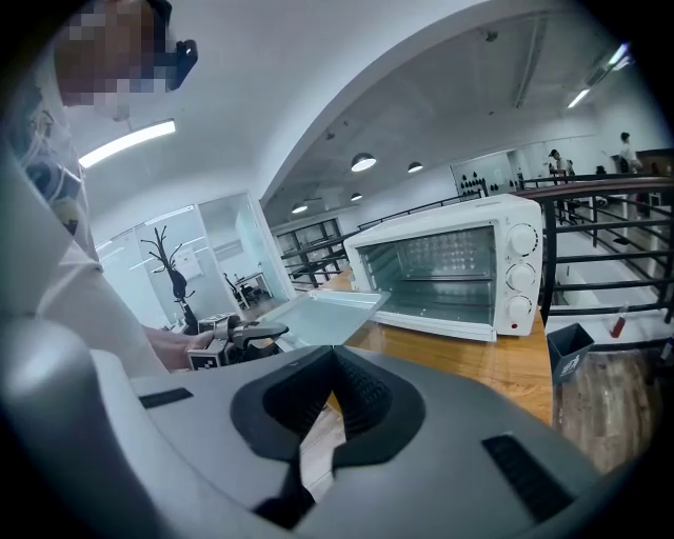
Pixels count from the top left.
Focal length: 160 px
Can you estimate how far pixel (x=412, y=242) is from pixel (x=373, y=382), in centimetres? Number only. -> 56.5
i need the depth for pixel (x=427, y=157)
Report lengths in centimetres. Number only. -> 430.1
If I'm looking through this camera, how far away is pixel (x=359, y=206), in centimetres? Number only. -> 589.7
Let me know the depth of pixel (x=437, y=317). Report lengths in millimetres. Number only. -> 353
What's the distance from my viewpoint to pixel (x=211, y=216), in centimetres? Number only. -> 265.4
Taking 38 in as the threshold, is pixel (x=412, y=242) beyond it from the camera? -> no
